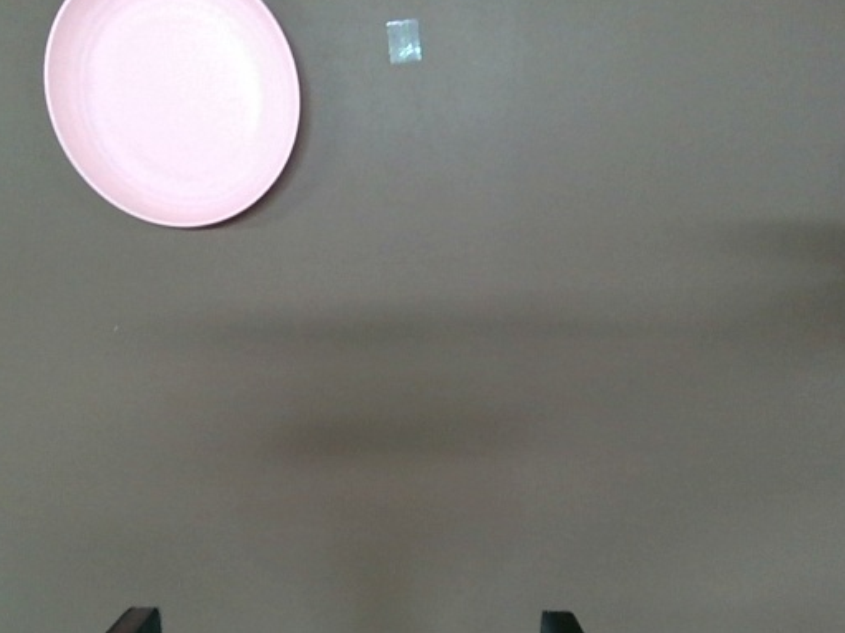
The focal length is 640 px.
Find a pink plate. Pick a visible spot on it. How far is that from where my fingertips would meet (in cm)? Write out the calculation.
Where the fingertips would meet: at (353, 624), depth ≈ 16.4 cm
Pink plate: at (169, 73), depth ≈ 51.0 cm
Ahead = object depth − fingertip depth = 51.0 − 16.4 = 34.6 cm
Right of the fingertips ≈ -16.9 cm
Down from the fingertips ≈ -31.0 cm
Straight-line distance = √(ahead² + right² + down²) = √(34.6² + (-16.9)² + (-31.0)²) = 49.4 cm
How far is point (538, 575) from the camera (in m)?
0.640
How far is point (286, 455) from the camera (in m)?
0.606
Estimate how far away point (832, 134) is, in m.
0.516
